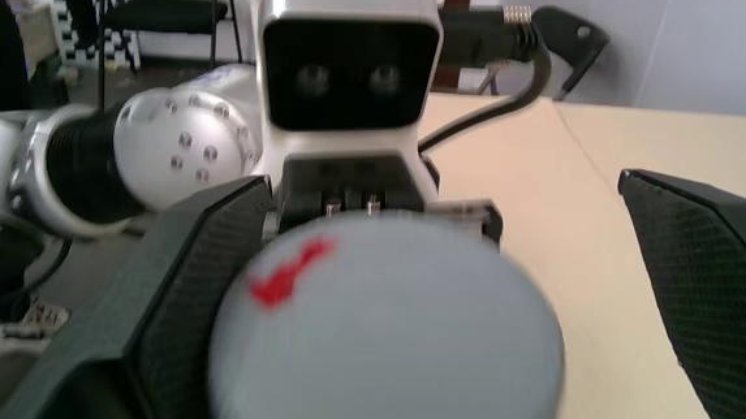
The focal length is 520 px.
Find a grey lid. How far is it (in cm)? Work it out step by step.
Position in the image: (406, 345)
Opposite edges: (212, 337), (560, 337)
Size in the image = 560 - 212 = 348 px
True size ~ 5.0 cm
Depth = focal length * true size / size in the image = 520 * 5.0 / 348 = 7.5 cm
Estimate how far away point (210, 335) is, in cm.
7.3
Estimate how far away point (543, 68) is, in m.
0.16
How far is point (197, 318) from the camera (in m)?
0.07
